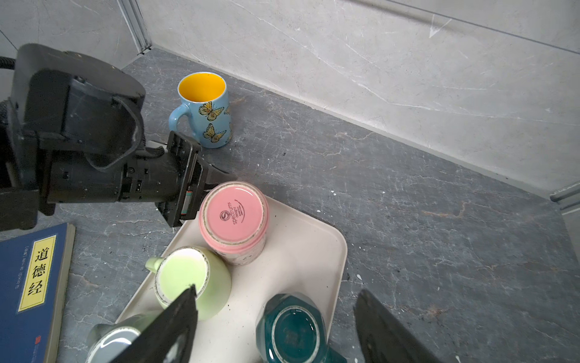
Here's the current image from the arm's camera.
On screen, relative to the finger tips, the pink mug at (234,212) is higher.
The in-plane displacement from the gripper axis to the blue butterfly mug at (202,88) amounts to 15.4cm to the left and 6.2cm up.
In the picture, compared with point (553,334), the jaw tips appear higher.
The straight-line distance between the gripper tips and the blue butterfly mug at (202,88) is 40.4cm.
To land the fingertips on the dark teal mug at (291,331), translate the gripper 1.1cm to the right, 12.2cm down and 5.3cm forward.
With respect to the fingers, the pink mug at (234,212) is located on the left.
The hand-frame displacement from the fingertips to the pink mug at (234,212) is 5.6cm to the left, 5.3cm down and 14.2cm forward.
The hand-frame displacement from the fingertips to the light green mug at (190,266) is 9.9cm to the left, 9.0cm down and 9.8cm forward.
